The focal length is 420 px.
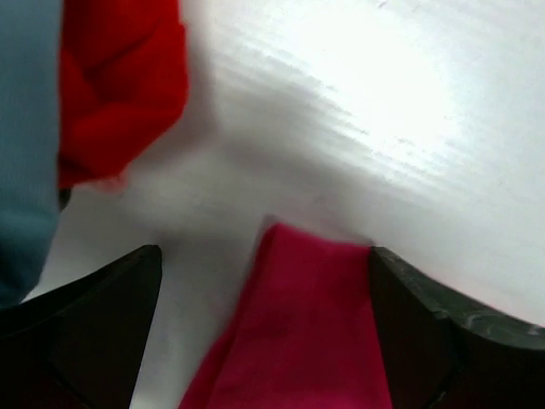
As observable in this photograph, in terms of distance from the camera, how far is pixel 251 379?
0.16 meters

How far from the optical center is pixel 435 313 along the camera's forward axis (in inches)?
3.35

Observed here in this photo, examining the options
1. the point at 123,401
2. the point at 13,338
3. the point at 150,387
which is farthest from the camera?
the point at 150,387

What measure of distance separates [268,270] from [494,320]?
0.08m

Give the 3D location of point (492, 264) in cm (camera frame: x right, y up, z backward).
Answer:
(8.1, -2.2, -15.2)

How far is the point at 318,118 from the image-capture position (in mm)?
141

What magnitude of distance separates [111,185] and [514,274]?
5.88 inches

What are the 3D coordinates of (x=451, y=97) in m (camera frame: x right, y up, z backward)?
(0.060, 0.036, -0.140)

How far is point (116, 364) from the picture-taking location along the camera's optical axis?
11.0 cm

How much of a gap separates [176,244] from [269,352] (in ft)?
0.17

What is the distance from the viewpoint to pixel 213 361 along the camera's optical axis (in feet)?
0.51

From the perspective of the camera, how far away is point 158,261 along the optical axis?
0.15 meters

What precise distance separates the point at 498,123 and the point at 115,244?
14.0 centimetres

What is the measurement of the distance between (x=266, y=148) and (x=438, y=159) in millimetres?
60

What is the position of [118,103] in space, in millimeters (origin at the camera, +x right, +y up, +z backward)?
(-37, 24, -101)

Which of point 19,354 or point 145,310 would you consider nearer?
point 19,354

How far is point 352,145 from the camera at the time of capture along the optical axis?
14.3 cm

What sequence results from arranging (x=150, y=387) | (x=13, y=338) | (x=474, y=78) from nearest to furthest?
(x=13, y=338)
(x=474, y=78)
(x=150, y=387)

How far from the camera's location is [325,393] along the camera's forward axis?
15.7cm

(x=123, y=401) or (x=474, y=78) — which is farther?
(x=474, y=78)

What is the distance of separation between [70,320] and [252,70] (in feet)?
0.30

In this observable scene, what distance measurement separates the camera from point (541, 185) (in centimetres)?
14.6
